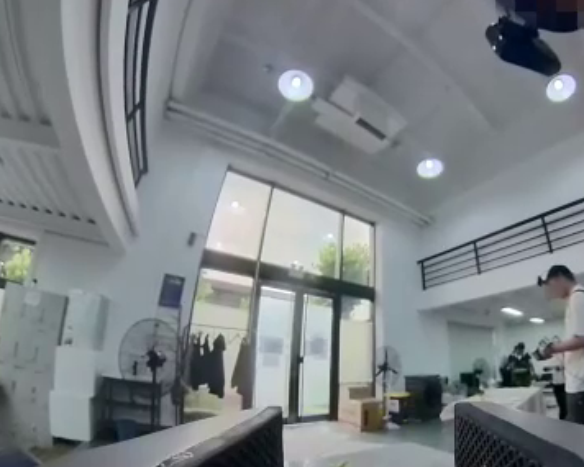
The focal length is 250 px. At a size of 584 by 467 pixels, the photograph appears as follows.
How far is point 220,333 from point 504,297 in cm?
508.2

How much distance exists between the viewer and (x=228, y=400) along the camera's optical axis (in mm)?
3299

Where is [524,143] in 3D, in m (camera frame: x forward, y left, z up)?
(3.733, -4.578, 2.218)

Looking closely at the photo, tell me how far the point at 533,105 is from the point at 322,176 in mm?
4624

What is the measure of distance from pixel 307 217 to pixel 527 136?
16.405 ft

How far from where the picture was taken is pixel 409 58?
3779 millimetres

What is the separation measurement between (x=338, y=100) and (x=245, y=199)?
232.0 centimetres

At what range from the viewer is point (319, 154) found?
5359 mm

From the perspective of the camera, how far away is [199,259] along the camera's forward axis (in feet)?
12.40

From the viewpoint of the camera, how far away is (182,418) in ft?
9.76

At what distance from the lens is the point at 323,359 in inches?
158.55

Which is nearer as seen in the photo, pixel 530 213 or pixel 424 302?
pixel 530 213

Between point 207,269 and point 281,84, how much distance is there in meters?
2.98

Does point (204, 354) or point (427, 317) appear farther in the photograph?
point (427, 317)

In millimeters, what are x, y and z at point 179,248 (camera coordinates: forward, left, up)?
(3715, 1637, -173)

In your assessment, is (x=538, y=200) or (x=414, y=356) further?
(x=414, y=356)

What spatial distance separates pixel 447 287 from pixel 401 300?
1.08m

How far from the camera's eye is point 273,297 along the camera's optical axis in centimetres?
421.5

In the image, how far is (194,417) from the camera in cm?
304.1

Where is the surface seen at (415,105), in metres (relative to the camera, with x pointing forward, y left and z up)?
(4.456, -2.278, 2.690)

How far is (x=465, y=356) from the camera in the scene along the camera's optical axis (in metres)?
4.98
